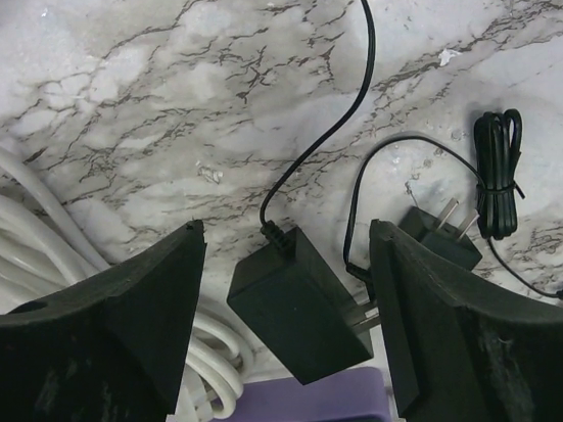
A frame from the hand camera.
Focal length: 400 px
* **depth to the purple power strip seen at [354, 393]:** 234 millimeters
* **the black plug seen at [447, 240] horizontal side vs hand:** right
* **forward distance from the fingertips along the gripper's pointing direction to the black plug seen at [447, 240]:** 19 millimeters
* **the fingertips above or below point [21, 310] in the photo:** above
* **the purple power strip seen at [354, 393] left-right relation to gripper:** right
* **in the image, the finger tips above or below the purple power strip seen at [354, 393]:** above
